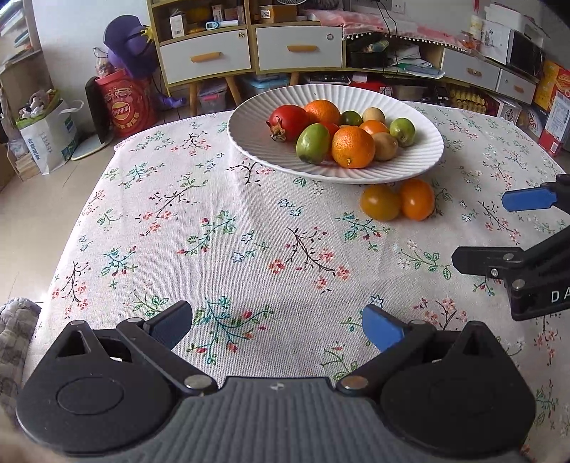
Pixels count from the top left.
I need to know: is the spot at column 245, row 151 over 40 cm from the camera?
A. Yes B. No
B
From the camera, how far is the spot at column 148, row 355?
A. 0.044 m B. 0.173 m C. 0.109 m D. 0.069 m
D
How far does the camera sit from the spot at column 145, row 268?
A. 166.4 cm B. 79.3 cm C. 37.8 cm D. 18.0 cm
D
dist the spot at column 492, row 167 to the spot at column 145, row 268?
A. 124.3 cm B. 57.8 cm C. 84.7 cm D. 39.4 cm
D
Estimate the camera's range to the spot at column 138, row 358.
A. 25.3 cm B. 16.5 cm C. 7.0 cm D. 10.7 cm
C
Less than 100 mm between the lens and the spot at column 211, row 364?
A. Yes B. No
B
